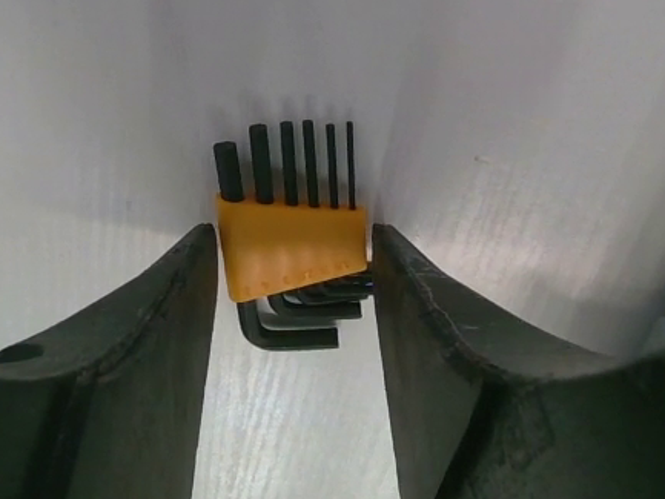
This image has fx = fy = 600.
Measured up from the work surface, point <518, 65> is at 0.000 m.
